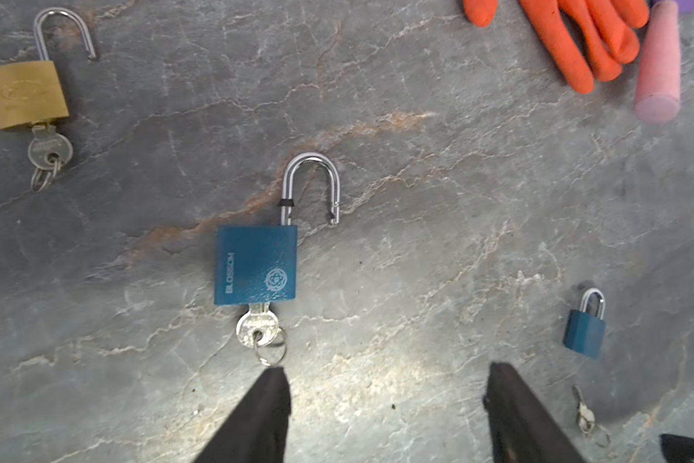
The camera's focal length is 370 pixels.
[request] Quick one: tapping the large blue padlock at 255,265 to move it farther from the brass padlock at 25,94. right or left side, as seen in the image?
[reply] left
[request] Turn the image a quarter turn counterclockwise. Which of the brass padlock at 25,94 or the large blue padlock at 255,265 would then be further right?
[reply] the large blue padlock
